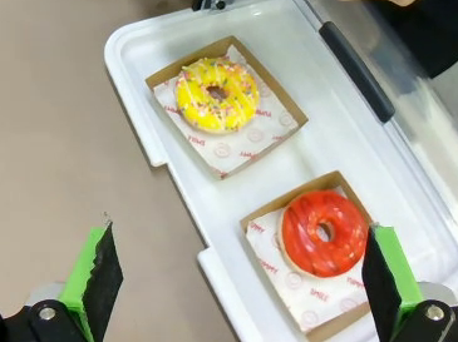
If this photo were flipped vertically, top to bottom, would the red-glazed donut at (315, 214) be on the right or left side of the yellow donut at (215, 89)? right
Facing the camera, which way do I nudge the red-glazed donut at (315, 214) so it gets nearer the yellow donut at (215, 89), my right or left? right
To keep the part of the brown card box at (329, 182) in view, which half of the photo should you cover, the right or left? left
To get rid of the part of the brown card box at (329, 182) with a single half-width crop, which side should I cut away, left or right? right
